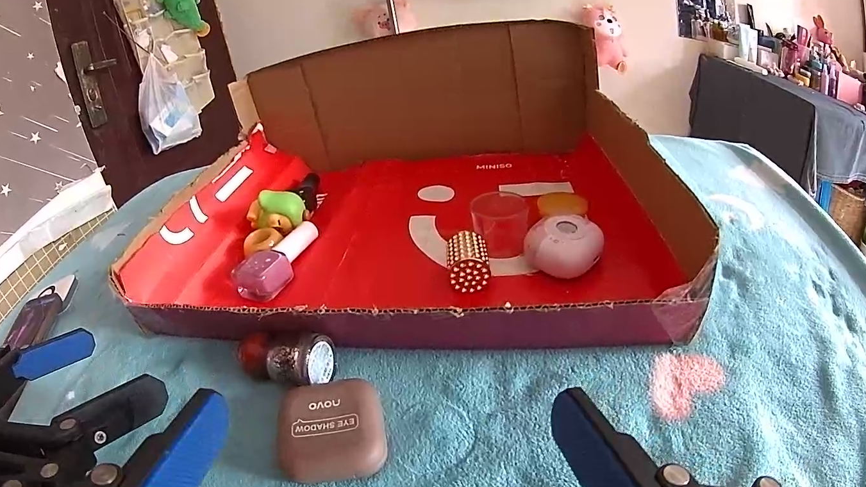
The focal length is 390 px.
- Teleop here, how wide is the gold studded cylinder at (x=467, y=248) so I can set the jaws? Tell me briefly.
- The gold studded cylinder at (x=467, y=248) is roughly 23 millimetres across.
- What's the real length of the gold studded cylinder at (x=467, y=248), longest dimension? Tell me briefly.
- In real life, the gold studded cylinder at (x=467, y=248) is about 37 millimetres long.
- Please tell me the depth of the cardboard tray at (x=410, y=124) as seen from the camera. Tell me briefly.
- The cardboard tray at (x=410, y=124) sits 378 millimetres from the camera.
